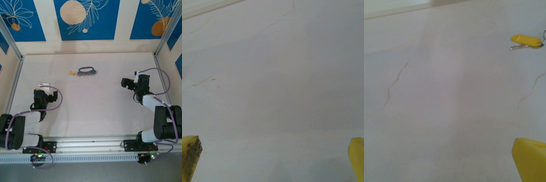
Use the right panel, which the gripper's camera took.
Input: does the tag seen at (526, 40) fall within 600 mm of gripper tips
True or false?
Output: true
